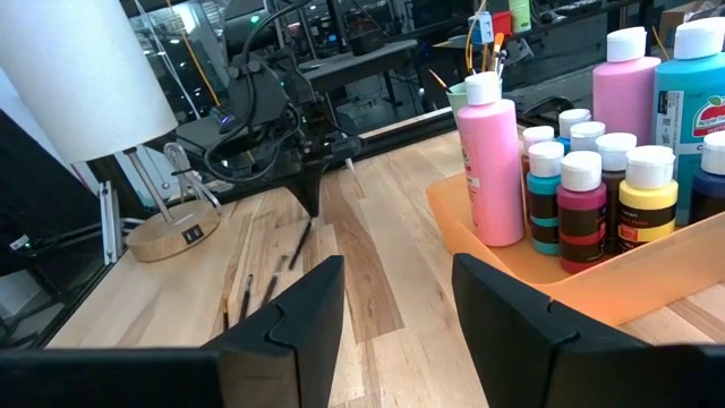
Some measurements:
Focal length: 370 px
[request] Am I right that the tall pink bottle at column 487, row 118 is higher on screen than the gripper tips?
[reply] Yes.
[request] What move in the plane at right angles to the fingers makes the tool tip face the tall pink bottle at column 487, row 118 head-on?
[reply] I'd say 87 millimeters right and 16 millimeters up.
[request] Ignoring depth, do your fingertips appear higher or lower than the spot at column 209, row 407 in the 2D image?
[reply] The fingertips are higher in the 2D image.
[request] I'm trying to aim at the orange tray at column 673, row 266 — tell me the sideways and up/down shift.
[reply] Slide 188 millimeters right and 66 millimeters down.
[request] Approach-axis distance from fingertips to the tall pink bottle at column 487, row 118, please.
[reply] Around 215 millimeters to go.
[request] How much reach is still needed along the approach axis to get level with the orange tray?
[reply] Estimated 112 millimeters.
